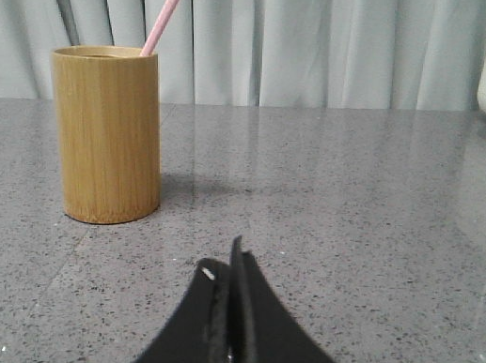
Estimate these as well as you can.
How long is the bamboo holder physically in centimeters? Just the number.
15.0
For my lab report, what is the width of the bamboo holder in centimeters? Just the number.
7.6
